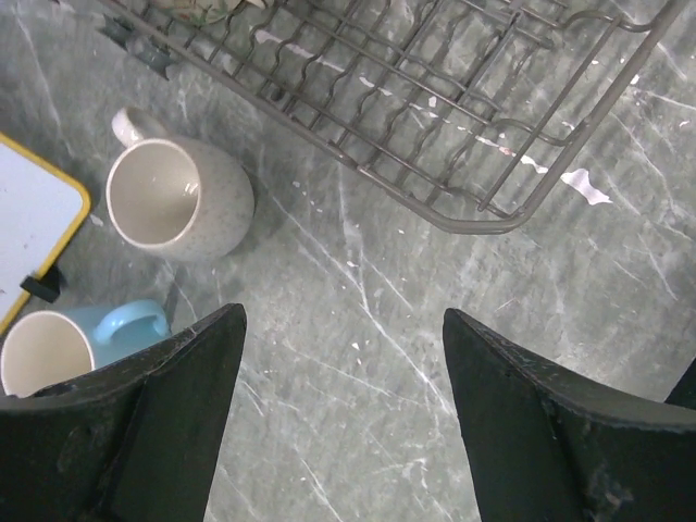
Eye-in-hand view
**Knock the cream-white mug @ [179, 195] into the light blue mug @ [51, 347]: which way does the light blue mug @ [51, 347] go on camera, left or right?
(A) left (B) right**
A

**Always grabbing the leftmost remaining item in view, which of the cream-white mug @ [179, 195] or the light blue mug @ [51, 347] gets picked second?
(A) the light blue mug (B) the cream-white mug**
B

